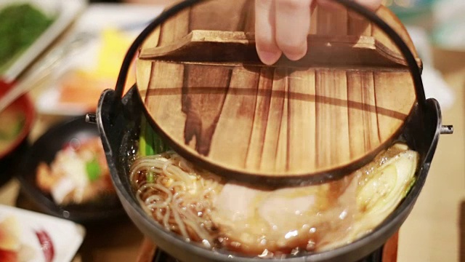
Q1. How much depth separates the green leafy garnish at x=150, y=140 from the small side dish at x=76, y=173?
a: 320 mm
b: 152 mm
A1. b

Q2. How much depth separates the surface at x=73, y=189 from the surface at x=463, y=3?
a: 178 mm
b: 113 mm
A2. a

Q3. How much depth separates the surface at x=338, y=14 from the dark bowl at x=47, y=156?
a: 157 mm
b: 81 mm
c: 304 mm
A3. a

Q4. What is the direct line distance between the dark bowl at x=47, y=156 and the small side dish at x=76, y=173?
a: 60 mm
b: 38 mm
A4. b

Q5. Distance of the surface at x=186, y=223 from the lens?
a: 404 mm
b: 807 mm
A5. a

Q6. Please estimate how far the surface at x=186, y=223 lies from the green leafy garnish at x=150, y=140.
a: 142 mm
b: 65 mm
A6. b

